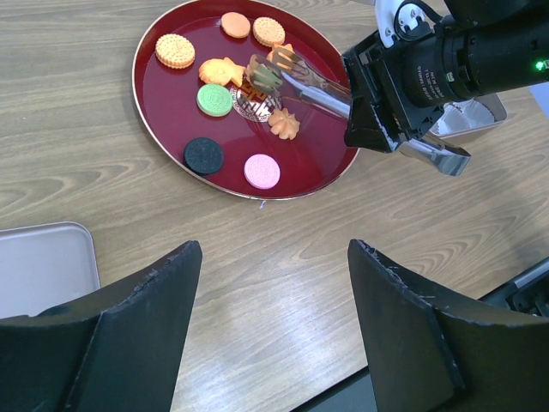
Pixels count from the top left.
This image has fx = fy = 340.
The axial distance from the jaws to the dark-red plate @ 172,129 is 23 cm.
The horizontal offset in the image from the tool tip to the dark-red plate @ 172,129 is 12 cm left.
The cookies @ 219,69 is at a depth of 42 cm.
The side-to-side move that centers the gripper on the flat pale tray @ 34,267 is 22 cm left.
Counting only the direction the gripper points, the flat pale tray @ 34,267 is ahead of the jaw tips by 7 cm.
